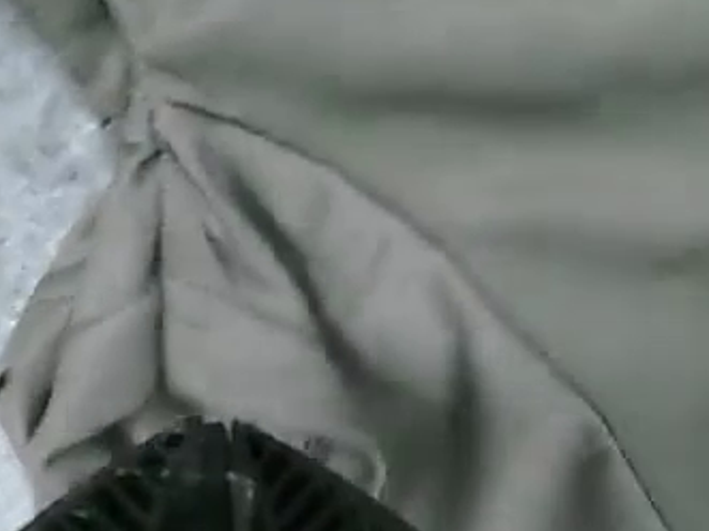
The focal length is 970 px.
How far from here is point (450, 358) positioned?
176 mm

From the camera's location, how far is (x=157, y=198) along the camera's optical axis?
16.4 centimetres

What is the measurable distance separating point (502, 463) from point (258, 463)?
0.079 m

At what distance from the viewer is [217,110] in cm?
16.3

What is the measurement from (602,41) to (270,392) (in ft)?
0.260

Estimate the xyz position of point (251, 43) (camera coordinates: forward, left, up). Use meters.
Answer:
(0.158, 0.017, 0.036)

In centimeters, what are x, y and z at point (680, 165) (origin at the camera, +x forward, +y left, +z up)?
(17.1, -5.5, 1.7)

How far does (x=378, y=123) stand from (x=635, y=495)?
90mm

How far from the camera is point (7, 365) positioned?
0.561ft

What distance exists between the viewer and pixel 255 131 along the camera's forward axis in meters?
0.165

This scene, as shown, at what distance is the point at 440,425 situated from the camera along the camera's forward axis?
0.589ft

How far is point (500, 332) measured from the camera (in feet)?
0.587

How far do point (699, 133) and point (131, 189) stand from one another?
0.315 ft

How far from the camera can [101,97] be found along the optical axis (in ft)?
0.526

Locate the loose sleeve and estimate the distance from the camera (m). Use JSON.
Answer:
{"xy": [185, 275], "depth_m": 0.164}
